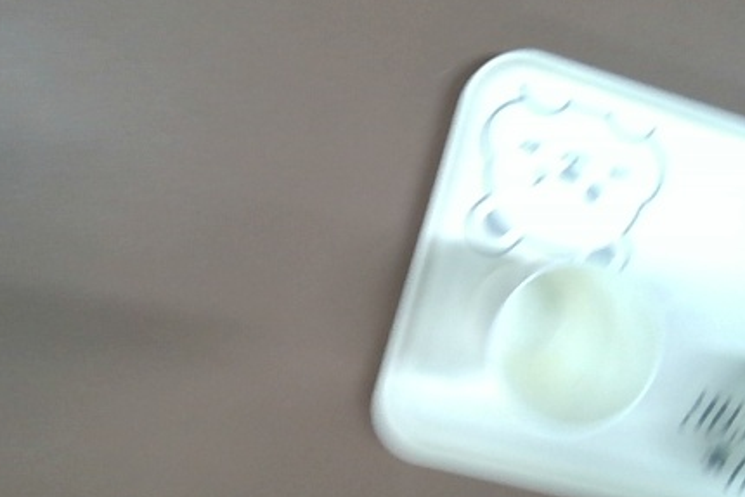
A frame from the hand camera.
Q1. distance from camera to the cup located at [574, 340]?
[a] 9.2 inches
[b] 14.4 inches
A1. [b]

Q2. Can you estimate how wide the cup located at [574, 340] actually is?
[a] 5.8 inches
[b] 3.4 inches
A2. [b]

